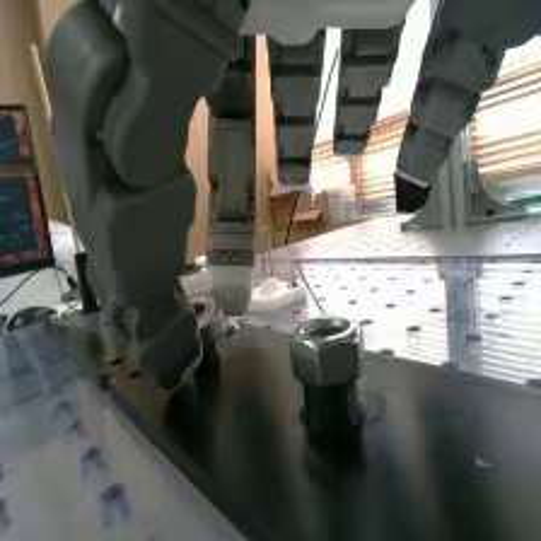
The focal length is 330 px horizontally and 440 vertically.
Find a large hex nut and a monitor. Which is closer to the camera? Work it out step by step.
Large hex nut: at (324, 351), depth ~ 8.2 cm
Monitor: at (25, 240), depth ~ 82.9 cm
Depths: 8.2 < 82.9
Closer: large hex nut
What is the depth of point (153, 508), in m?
0.082
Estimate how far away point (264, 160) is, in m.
3.545
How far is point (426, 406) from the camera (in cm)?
8.8
